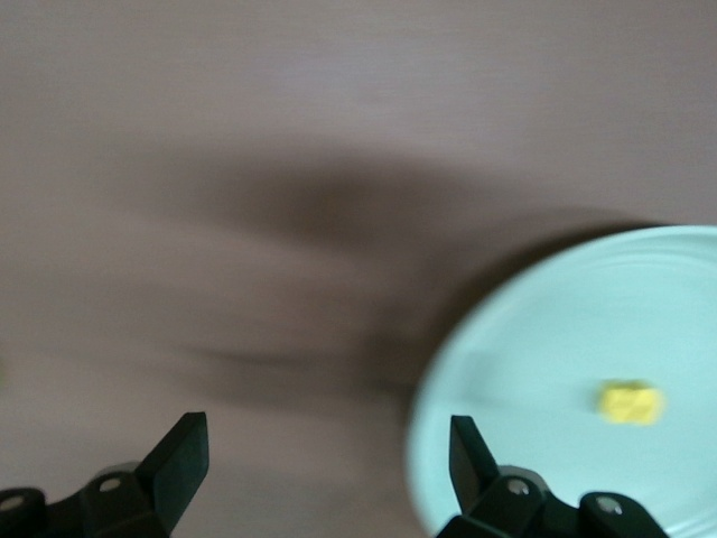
**Question:** What translation of the gripper, in its own frame, lands the fingertips on the green plate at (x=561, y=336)? I need it in centimetres.
**Answer:** right 10.1 / up 2.6 / forward 3.2

**Question:** What's the distance from the claw tips to the yellow letter? I need it in centimetres.
**Answer:** 14.0

